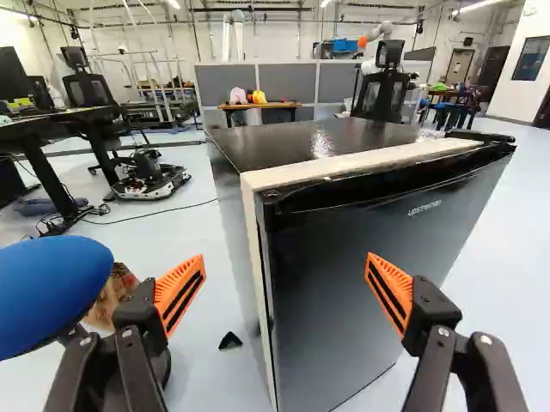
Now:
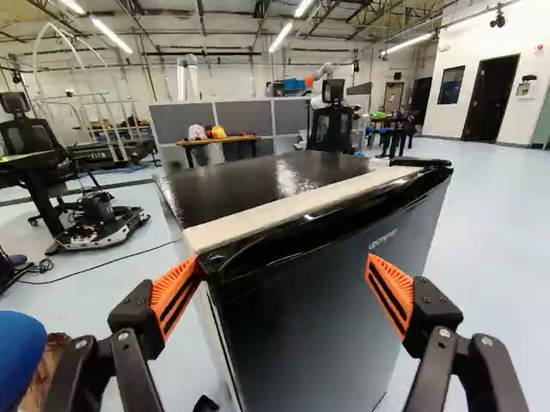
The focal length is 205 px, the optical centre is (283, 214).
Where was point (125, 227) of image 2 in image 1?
[170, 184]
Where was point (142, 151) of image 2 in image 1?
[185, 113]
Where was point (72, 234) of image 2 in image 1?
[126, 185]
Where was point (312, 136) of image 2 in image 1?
[357, 106]
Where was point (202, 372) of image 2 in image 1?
[230, 314]
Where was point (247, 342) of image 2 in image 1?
[286, 273]
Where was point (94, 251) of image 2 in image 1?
[144, 201]
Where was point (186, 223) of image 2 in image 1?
[242, 169]
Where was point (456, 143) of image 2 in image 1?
[525, 128]
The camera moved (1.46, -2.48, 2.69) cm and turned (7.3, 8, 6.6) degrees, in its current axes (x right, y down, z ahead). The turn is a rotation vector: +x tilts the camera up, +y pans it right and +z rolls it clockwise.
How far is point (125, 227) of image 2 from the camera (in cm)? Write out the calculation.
Same point in image 1: (170, 184)
Lens distortion: small
Without the rotation = (170, 184) rotated by (-7.3, -8, -6.6) degrees = (129, 225)
Parallax in x = 129 − 125 = 4 px, too small to triangulate
Estimated depth ≈ 172.3 cm
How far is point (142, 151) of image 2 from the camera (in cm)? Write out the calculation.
Same point in image 1: (185, 113)
Lens distortion: small
Without the rotation = (185, 113) rotated by (-7.3, -8, -6.6) degrees = (143, 151)
Parallax in x = 143 − 142 = 1 px, too small to triangulate
Estimated depth ≈ 456.4 cm
